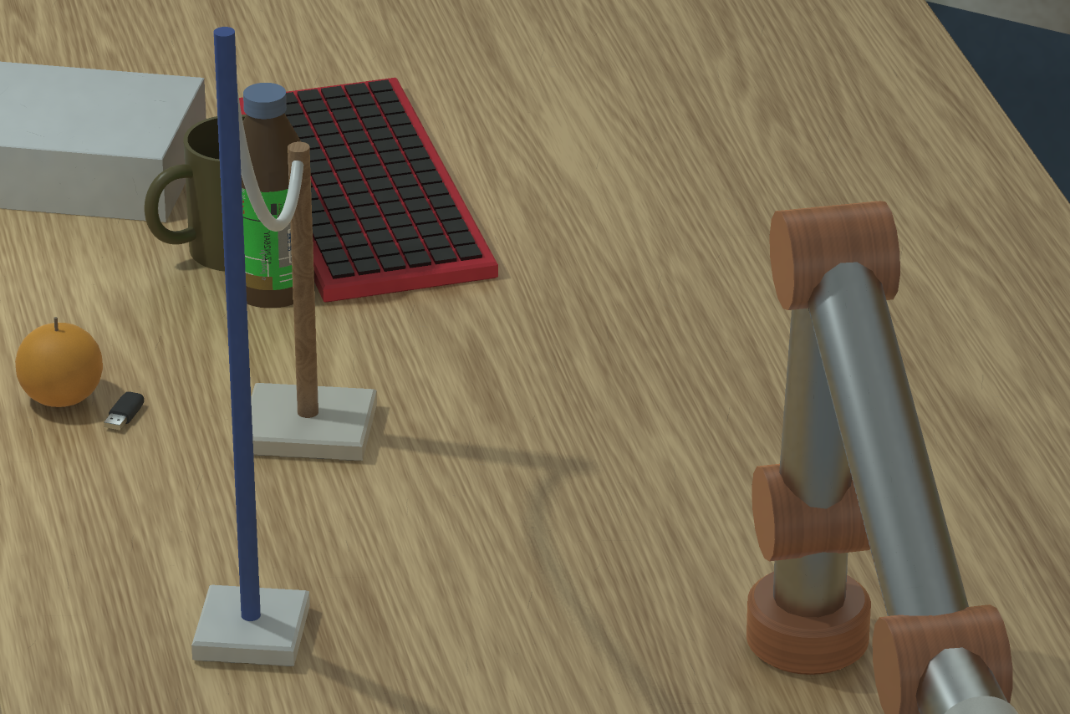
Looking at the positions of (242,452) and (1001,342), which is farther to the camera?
(1001,342)

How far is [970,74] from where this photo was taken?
10.409ft

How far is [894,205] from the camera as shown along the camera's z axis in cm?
299.4

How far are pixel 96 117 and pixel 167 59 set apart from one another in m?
0.209

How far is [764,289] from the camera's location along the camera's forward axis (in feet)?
9.479

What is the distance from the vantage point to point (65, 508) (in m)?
2.648

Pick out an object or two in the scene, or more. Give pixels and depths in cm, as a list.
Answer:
- keyboard (381, 196): 297.2 cm

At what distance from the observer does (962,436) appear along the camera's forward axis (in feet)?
8.936

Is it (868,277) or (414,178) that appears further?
(414,178)

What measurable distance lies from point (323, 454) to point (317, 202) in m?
0.324

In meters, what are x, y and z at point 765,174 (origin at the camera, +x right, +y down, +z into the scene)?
(0.175, -0.139, 3.035)

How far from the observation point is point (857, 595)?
8.210ft

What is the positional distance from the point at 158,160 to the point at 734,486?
54.4 centimetres

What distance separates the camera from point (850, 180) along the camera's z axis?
3.027m

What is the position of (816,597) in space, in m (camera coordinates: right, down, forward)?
(0.174, 0.149, 2.475)

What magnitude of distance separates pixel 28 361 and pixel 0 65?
41.5 cm

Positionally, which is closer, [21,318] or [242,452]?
[242,452]

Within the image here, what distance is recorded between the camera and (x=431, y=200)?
296.6cm
